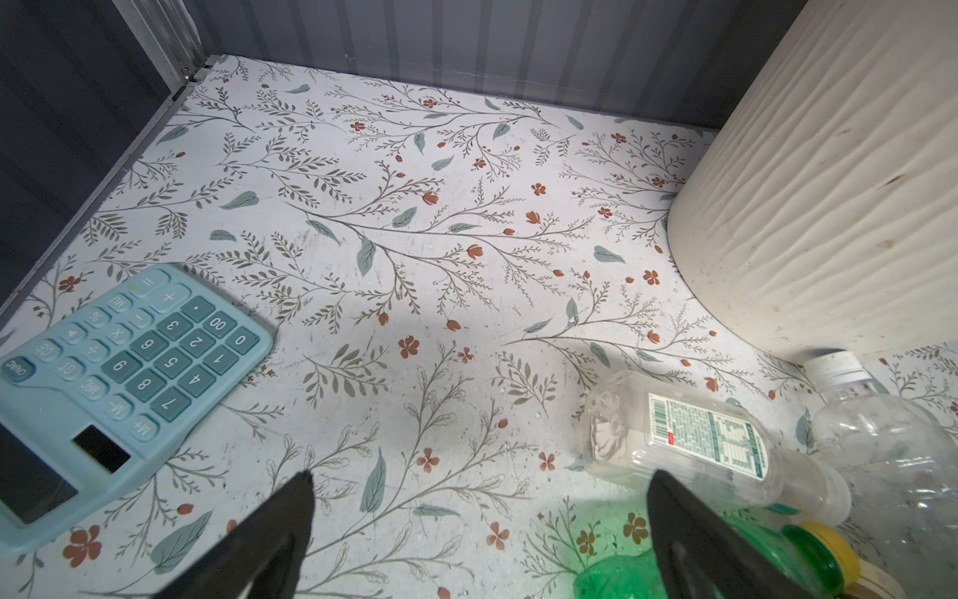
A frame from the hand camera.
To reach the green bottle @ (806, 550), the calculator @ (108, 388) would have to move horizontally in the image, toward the right.
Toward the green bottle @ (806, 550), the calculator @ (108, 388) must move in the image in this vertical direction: down.
